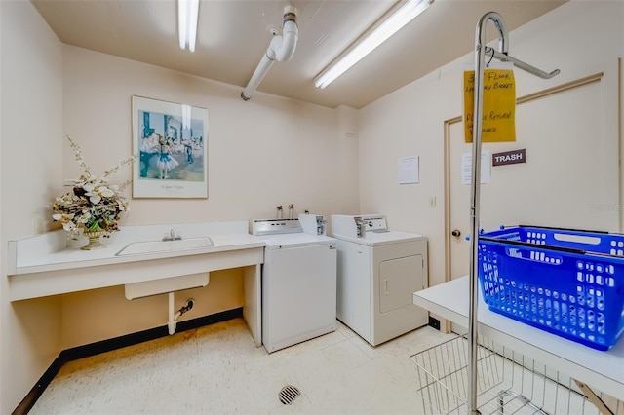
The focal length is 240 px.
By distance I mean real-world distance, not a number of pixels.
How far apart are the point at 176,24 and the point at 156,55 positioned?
500 mm

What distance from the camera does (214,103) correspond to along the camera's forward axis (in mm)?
2518

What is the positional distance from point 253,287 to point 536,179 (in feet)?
8.12

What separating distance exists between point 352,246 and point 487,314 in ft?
4.96

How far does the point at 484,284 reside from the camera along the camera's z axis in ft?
2.89

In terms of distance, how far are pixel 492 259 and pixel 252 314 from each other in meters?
2.07

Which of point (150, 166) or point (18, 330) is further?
point (150, 166)

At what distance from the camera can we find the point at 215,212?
2.52 m

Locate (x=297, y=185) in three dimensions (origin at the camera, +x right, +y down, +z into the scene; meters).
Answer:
(-0.18, -0.28, 3.00)

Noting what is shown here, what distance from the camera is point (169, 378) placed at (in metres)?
1.77

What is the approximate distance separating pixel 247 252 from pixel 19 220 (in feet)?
4.58

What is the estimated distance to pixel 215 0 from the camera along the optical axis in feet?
5.04

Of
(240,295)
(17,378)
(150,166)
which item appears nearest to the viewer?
(17,378)

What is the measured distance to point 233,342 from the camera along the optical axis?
221 cm

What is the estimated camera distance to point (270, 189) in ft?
9.25

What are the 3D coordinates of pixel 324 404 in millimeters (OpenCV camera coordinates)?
(79, 1284, 1541)

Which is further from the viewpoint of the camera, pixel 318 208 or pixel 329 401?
pixel 318 208

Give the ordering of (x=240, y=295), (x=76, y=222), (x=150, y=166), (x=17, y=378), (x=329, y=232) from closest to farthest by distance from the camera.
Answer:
1. (x=17, y=378)
2. (x=76, y=222)
3. (x=150, y=166)
4. (x=240, y=295)
5. (x=329, y=232)

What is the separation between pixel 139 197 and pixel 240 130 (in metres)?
1.20

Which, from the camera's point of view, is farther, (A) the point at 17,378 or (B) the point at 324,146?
(B) the point at 324,146

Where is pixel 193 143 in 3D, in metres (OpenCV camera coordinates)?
(-1.20, -0.65, 2.40)

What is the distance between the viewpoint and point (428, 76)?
240 centimetres

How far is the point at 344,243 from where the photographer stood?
2.48 meters
